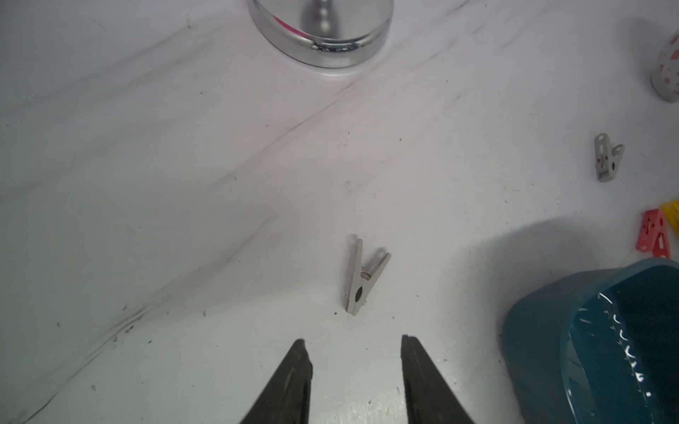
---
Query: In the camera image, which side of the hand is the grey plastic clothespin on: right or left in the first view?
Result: right
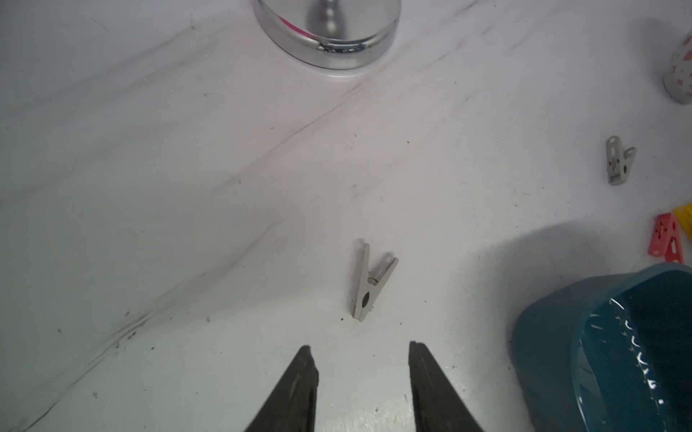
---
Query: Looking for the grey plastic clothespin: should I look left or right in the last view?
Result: right
